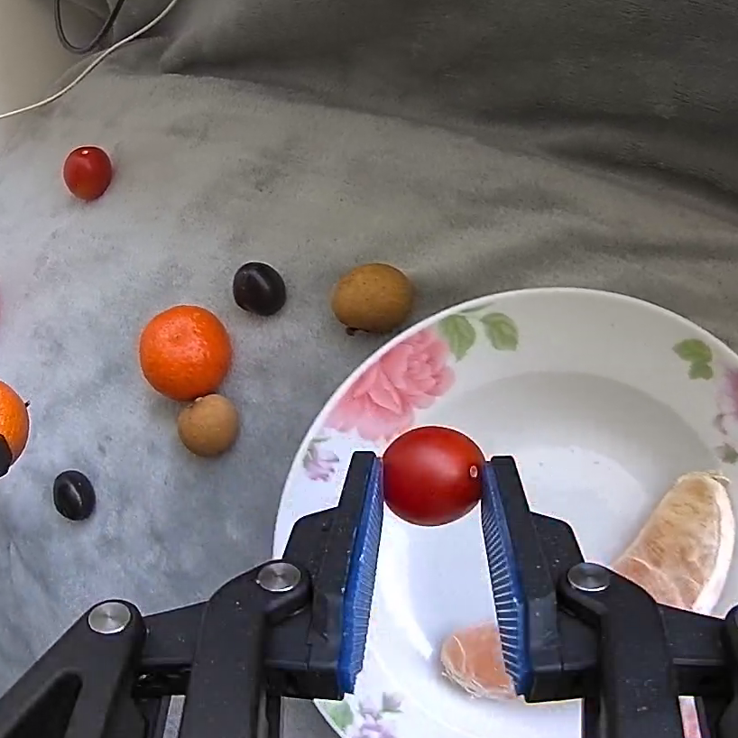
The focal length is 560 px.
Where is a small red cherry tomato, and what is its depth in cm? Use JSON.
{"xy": [434, 475], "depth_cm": 12.1}
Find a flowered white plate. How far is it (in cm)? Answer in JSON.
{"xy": [613, 339], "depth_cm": 17.5}
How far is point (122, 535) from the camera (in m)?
0.221
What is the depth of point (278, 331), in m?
0.232
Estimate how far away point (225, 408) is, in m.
0.212
